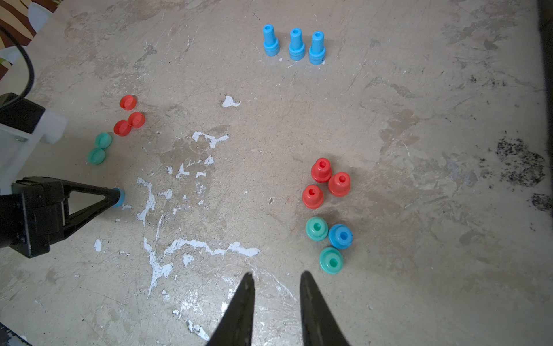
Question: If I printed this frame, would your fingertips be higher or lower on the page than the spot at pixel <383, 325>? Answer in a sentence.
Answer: The fingertips are higher in the frame.

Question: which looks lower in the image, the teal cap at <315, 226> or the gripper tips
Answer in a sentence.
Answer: In the image, the gripper tips appear lower than the teal cap at <315, 226>.

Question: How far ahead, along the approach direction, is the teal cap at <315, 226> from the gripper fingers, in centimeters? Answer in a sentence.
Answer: For the fingertips to be even with the teal cap at <315, 226>, the arm must advance 10.3 cm.

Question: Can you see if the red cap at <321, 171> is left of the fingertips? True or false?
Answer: false

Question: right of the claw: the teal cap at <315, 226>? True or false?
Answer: true

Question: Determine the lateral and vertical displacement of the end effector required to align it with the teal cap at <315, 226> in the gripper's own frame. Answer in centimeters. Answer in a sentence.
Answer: The alignment correction needed for the teal cap at <315, 226> in the tool frame is 4.3 cm right and 5.6 cm down.

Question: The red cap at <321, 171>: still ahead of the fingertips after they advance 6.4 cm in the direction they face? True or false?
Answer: true

